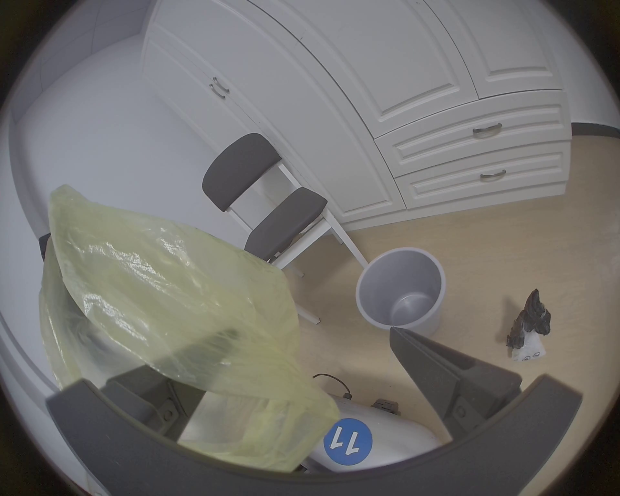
Which of the spot at pixel (396, 234) or the spot at pixel (429, 168) is the shorter distance from the camera? spot at pixel (429, 168)
Please report the distance between the lens and the spot at pixel (225, 233). Report lengths in mm. Just the number. 1111
Estimate the real-world distance between the spot at pixel (225, 233) and the spot at pixel (295, 203). Report lengths in mm. Just the number. 738
Give me the depth of the spot at pixel (241, 107). Report lengths in mm. Just the number. 590
What is the depth value of the spot at pixel (427, 175) in mm? Just the number. 550
closest to cam between the spot at pixel (295, 203) and the spot at pixel (279, 149)? spot at pixel (295, 203)
Straight-line distance, the spot at pixel (427, 175) to the spot at pixel (396, 234) in mm? Just the number. 321
Estimate the distance that separates the spot at pixel (279, 149) and the spot at pixel (429, 168). Report lengths in mm. Just the number. 664
